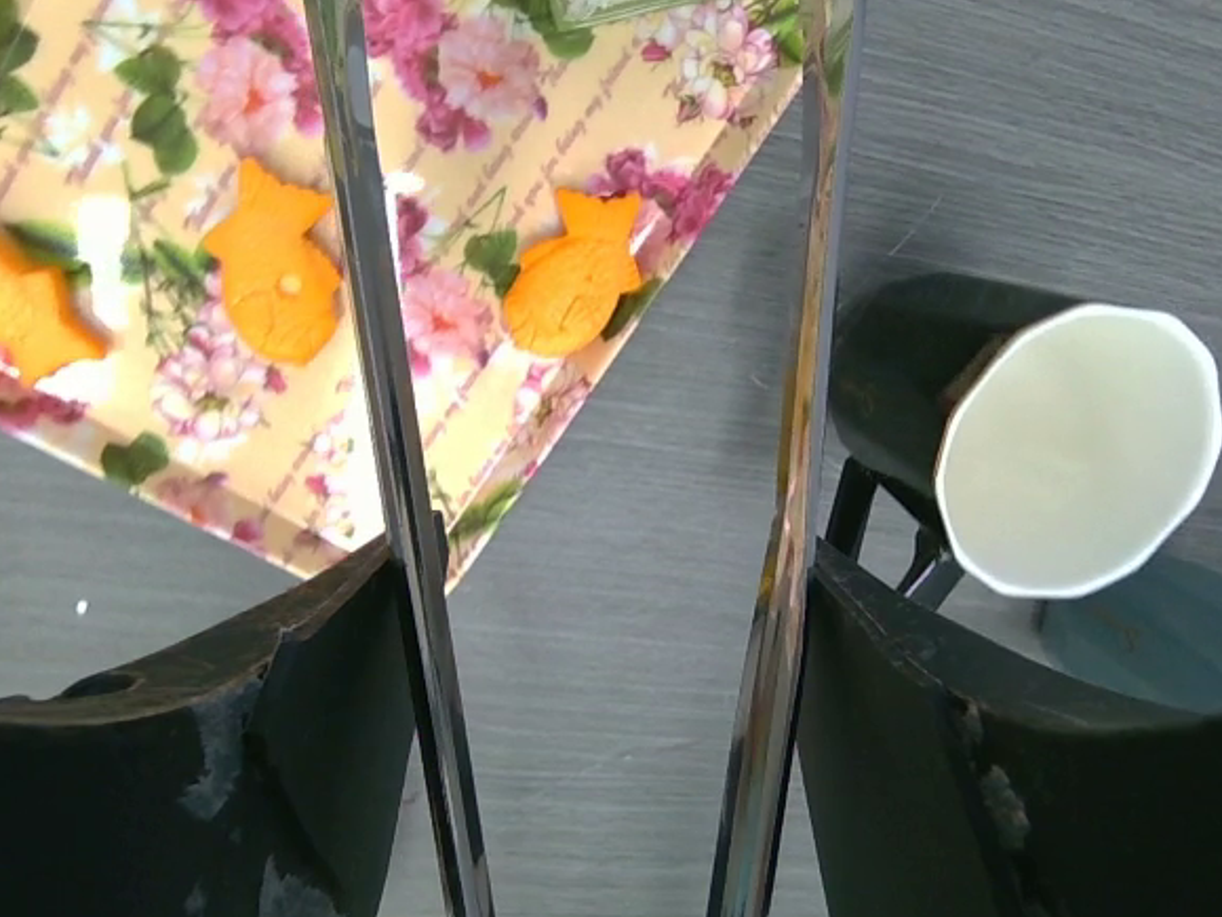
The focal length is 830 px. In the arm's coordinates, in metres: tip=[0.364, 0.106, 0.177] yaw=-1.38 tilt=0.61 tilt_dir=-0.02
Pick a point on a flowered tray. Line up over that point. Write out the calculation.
Flowered tray: at (119, 68)
Going straight down, the gripper lands at: (551, 375)
Error right in the picture ≈ -0.130 m
Error up in the picture ≈ 0.098 m
Picture right, in the arm's axes = (cos(yaw), sin(yaw)) = (cos(-1.38), sin(-1.38)) = (0.190, -0.982)
Picture up, in the arm's axes = (-sin(yaw), cos(yaw)) = (0.982, 0.190)
Move = error right × picture right + error up × picture up = -0.130 × (0.190, -0.982) + 0.098 × (0.982, 0.190) = (0.072, 0.146) m
New position = tip + move = (0.364, 0.106) + (0.072, 0.146) = (0.436, 0.252) m
Length of the move = √(0.072² + 0.146²) = 0.163 m
Lined up to begin with (within 0.02 m)? 0.163 ≥ 0.02, so no
